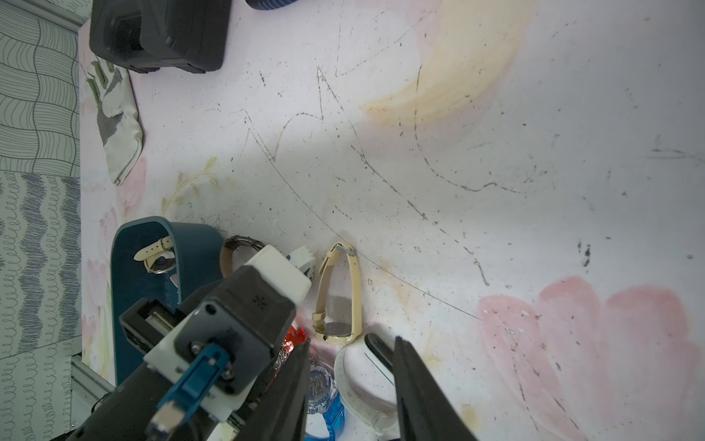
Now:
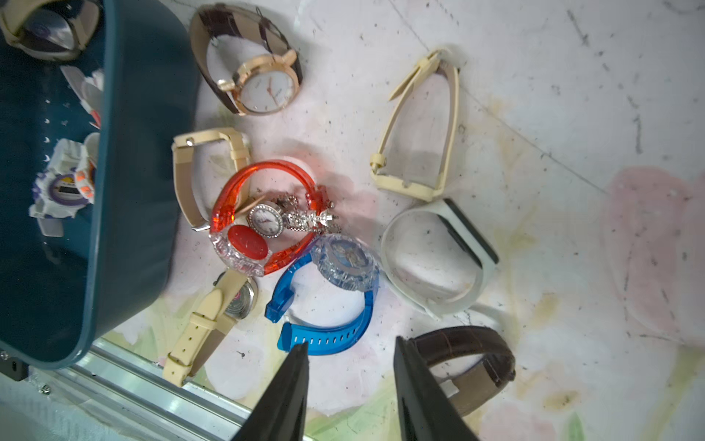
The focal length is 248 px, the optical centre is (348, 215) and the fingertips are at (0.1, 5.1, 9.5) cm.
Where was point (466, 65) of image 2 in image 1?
[362, 242]
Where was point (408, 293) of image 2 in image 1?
[358, 410]
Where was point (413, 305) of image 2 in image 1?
[362, 421]
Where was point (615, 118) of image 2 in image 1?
[461, 262]
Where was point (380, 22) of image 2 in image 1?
[312, 225]
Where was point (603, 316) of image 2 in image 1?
[516, 426]
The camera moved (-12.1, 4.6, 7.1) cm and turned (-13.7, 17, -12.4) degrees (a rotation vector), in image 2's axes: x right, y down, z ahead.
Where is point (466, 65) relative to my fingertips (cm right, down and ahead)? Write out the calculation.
Match in image 1: (362, 242)
Lens distortion: small
With the camera's turn undone = (362, 242) rotated by (13.7, -17, 12.4) degrees = (288, 177)
Disparity in x = 288 − 466 = -178 px
Pixels from centre = 288 − 348 = -60 px
Depth = (focal length × move right − pixels from centre × move ahead) / disparity = (248 × (-12.1) − (-60) × 7.1) / (-178) = (-3000.8 − (-426)) / (-178) = -2574.8 / (-178) = 14.5 cm
Right of the camera ≈ 6.9 cm
Down from the camera ≈ -8.3 cm
Offset = (right, down, depth) − fingertips = (6.9, -8.3, 14.5) − (0.1, 5.1, 9.5) = (6.8, -13.4, 5.0) cm
Would the fingertips close on that exact spot? no
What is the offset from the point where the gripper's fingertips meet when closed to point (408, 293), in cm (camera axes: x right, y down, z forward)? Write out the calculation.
Match in image 1: (358, 410)
Lens distortion: small
With the camera's turn undone = (358, 410) rotated by (13.7, -17, 12.4) degrees = (254, 326)
Disparity in x = 254 − 408 = -154 px
Pixels from centre = 254 − 348 = -94 px
Depth = (focal length × move right − pixels from centre × move ahead) / disparity = (248 × (-12.1) − (-94) × 7.1) / (-154) = (-3000.8 − (-667.4)) / (-154) = -2333.4 / (-154) = 15.2 cm
Right of the camera ≈ 3.6 cm
Down from the camera ≈ 4.4 cm
Offset = (right, down, depth) − fingertips = (3.6, 4.4, 15.2) − (0.1, 5.1, 9.5) = (3.5, -0.7, 5.7) cm
Would the fingertips close on that exact spot? no
